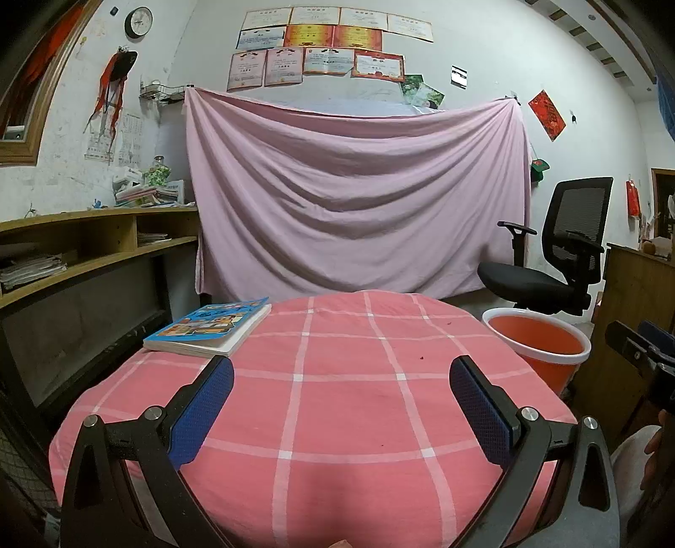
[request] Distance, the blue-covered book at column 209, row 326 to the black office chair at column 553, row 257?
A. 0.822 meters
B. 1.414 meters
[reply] B
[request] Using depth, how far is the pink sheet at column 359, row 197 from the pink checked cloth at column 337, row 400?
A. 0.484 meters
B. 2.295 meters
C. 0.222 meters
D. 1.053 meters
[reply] D
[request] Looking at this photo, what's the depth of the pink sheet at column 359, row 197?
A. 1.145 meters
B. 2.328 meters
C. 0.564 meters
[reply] A
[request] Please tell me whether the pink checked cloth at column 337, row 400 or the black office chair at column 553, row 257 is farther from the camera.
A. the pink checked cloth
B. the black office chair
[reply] B
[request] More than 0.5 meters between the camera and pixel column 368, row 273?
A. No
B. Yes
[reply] B
